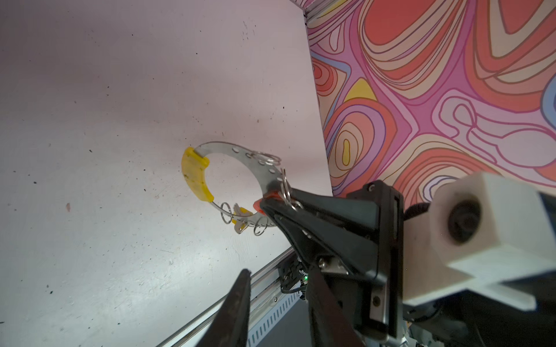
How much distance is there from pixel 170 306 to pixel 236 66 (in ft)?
1.509

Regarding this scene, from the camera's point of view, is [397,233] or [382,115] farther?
[382,115]

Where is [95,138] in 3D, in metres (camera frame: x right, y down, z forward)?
(-0.249, -0.040, 0.263)

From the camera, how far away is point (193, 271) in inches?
13.32

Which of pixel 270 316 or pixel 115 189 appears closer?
pixel 115 189

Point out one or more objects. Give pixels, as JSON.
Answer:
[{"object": "red tag", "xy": [257, 205]}, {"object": "rim among split rings", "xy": [268, 158]}, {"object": "yellow-tag key", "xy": [239, 228]}]

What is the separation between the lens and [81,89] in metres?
0.257

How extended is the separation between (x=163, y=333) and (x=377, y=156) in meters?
0.700

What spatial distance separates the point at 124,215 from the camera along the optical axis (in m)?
0.277

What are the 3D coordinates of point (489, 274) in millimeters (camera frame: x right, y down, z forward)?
(81, 38, 75)

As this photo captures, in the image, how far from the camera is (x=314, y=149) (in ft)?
2.184

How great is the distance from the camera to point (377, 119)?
2.169 feet

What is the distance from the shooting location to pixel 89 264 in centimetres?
24.7

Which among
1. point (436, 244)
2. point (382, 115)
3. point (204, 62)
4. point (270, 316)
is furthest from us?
point (382, 115)

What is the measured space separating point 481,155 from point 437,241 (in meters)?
0.622

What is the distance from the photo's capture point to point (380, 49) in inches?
24.72

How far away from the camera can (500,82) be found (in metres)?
0.469

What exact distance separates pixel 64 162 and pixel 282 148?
41.4 centimetres
